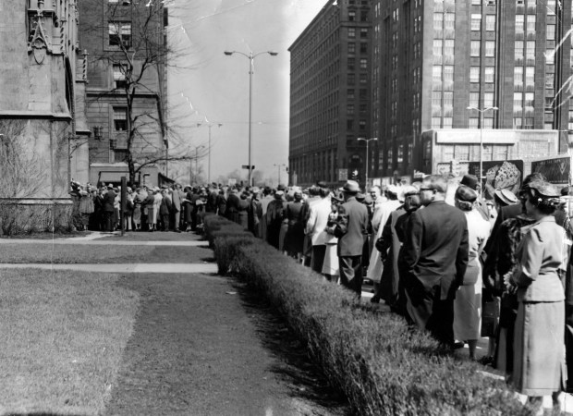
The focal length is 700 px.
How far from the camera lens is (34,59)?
82.1 ft

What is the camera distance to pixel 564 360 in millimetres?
5535

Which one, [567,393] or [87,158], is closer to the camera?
[567,393]

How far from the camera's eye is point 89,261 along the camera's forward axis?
54.6 ft

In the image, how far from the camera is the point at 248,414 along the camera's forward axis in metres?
5.63

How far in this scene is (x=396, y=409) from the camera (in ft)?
13.7

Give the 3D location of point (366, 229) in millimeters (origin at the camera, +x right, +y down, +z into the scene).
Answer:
(1261, 343, 11070)

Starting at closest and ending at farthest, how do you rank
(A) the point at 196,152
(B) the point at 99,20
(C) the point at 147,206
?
(C) the point at 147,206 → (A) the point at 196,152 → (B) the point at 99,20

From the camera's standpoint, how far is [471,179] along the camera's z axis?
9.31 meters

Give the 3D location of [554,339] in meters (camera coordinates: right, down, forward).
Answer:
(2.04, 1.00, 5.34)

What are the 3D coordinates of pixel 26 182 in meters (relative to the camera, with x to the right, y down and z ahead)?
(-9.12, -0.89, 24.61)

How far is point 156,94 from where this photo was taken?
2173 inches

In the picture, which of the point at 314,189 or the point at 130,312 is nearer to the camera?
the point at 130,312

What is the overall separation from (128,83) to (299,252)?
21850 millimetres

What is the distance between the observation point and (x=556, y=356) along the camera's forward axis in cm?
539

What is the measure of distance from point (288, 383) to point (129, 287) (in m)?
6.41

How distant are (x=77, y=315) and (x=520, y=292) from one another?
5944mm

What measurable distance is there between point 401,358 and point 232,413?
1568mm

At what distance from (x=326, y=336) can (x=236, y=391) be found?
36.9 inches

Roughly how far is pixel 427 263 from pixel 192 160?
102 feet

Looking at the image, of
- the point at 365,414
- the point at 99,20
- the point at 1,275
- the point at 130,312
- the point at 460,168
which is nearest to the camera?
the point at 365,414

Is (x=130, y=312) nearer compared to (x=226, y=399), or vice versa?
(x=226, y=399)

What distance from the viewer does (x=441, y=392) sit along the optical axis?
3.87 meters
